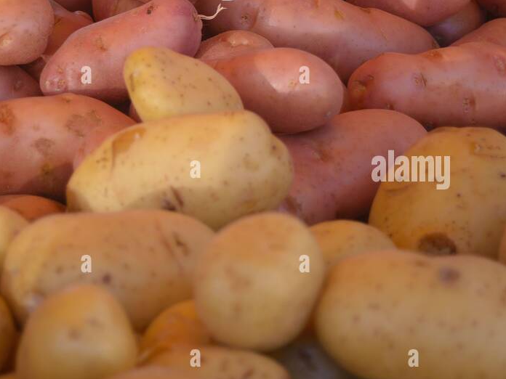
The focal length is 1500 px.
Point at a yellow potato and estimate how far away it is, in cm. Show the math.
Position in the image: (186, 168)
Edges: (69, 181), (291, 160)
Span in the image = √((291 - 69)² + (181 - 160)²) = 223 px
True span ≈ 9.5 cm
Distance = focal length · true span / span in the image = 1500 · 9.5 / 223 = 63.9 cm
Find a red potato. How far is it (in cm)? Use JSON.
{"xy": [305, 17], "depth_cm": 80.8}
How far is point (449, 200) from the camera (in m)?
0.67
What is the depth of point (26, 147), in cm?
72.9
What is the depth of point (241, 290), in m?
0.57
